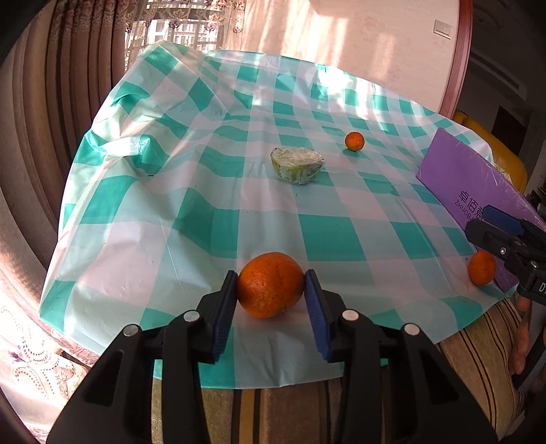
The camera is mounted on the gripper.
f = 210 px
**Question:** What's the orange seen at <270, 282>'s width in cm? Leave out the unit.
**Answer:** 3.8

**Question:** In this picture, how far from the camera is the purple box seen at <448, 176> in cm? Leave out the unit.
**Answer:** 26.2

**Question:** depth from camera for the orange seen at <270, 282>
In cm, please. Leave out the unit.
**Answer:** 10.3

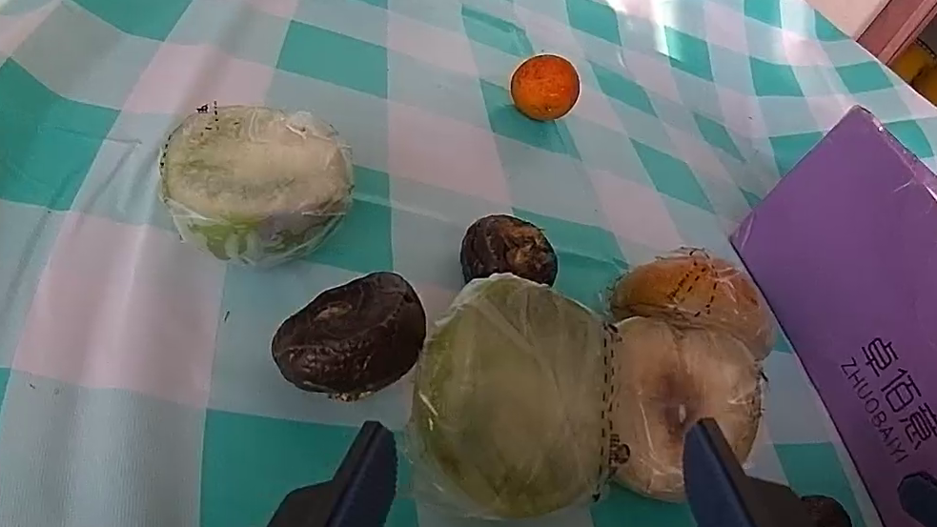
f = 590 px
**Question:** What's the small orange seen at <543, 89>'s width in cm? Leave out the unit.
**Answer:** 3.7

**Question:** In this picture, how far from the camera is the purple-rimmed cardboard box seen at <935, 368> in cm? Leave out the unit.
**Answer:** 23.6

**Question:** depth from camera for the plastic-wrapped green cabbage seen at <511, 376>
In cm, please. Leave out the unit.
**Answer:** 13.8

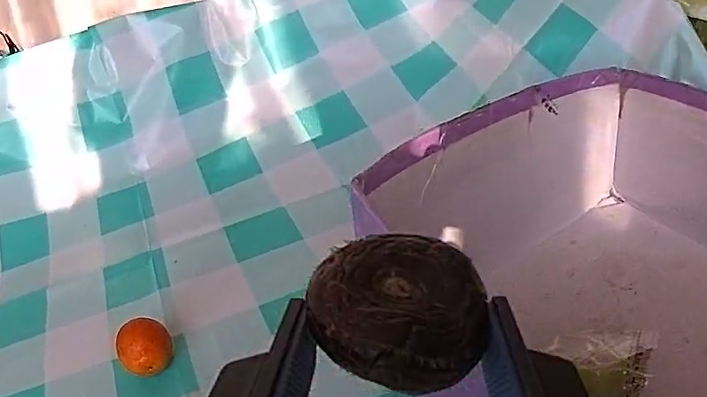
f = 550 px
**Question:** What's the dark round fruit seen at <395, 307>'s width in cm? Leave out the unit.
**Answer:** 3.7

**Question:** In this picture, how far from the camera is the orange seen at <144, 343> in cm? Leave out the unit.
**Answer:** 29.7

**Question:** depth from camera for the box seen at <607, 199>
In cm, please. Leave out the unit.
**Answer:** 42.5

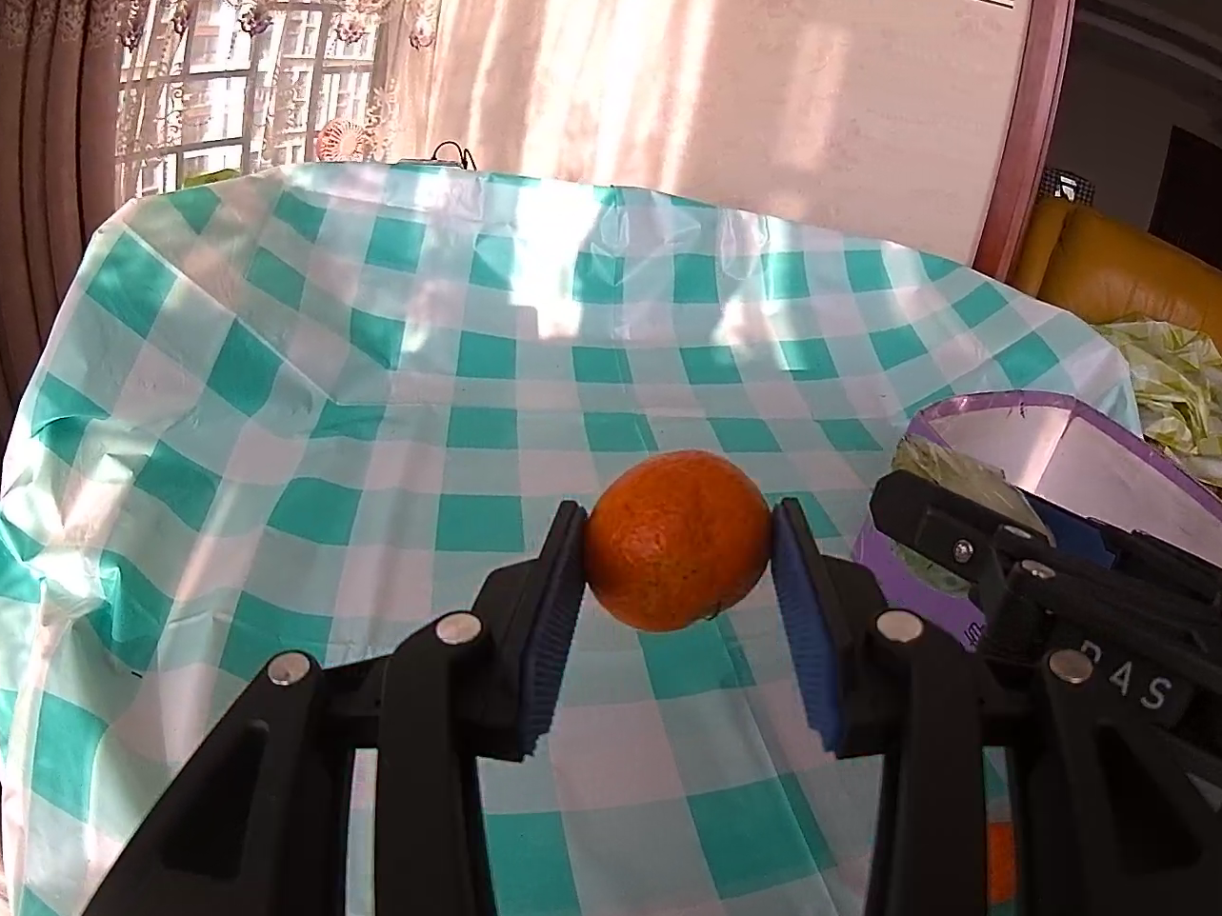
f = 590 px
**Question:** In this picture, how far from the camera is the small orange seen at <676, 535> in cm? Leave out the unit.
**Answer:** 10.2

